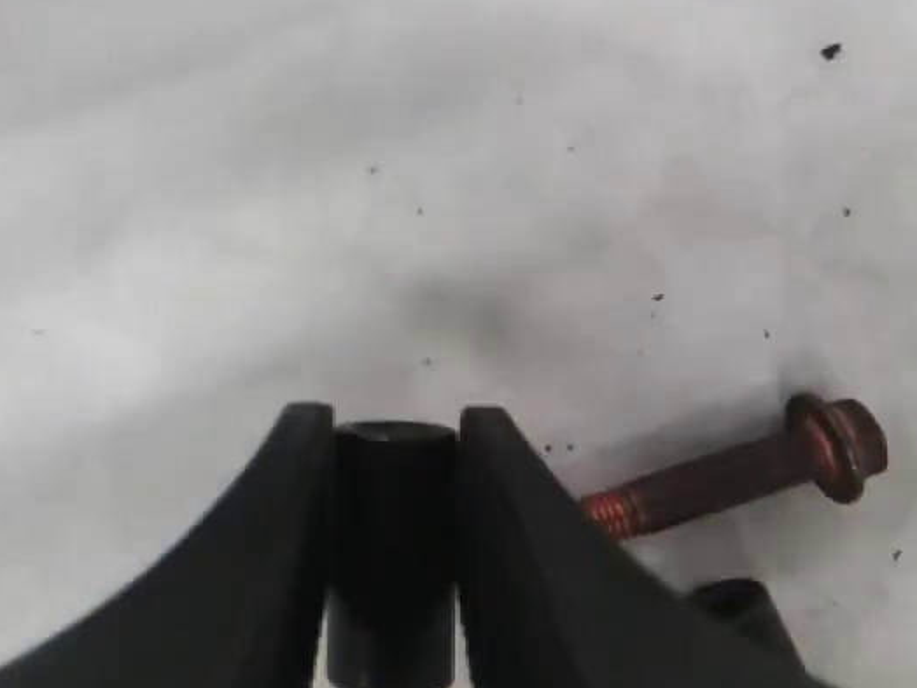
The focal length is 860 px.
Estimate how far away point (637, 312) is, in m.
0.171
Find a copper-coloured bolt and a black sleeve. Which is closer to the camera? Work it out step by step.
Copper-coloured bolt: at (737, 475), depth ≈ 16.0 cm
Black sleeve: at (392, 555), depth ≈ 10.8 cm
Depths: 10.8 < 16.0
Answer: black sleeve
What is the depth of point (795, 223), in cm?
17.5
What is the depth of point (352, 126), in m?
0.168
